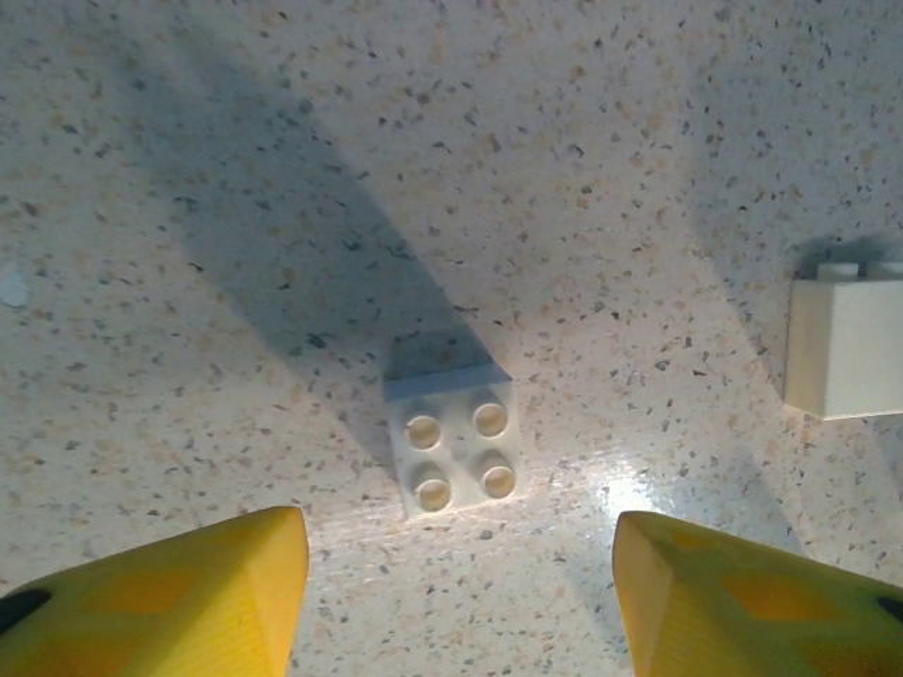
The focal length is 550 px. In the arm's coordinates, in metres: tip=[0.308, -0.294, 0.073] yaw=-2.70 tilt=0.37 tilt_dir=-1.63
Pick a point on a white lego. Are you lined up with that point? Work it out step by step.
White lego: pixel (453, 419)
Going straight down, the gripper lands at: (429, 458)
Error right in the picture ≈ 0.005 m
Error up in the picture ≈ 0.009 m
Picture right, in the arm's axes = (cos(yaw), sin(yaw)) = (cos(-2.70), sin(-2.70)) = (-0.904, -0.427)
Picture up, in the arm's axes = (-sin(yaw), cos(yaw)) = (0.427, -0.904)
Move = error right × picture right + error up × picture up = 0.005 × (-0.904, -0.427) + 0.009 × (0.427, -0.904) = (-0.001, -0.010) m
Target = tip + move = (0.308, -0.294) + (-0.001, -0.010) = (0.307, -0.304) m
Distance to move = √((-0.001)² + (-0.010)²) = 0.010 m
Lined up (within 0.02 m)? 0.010 < 0.02, so yes
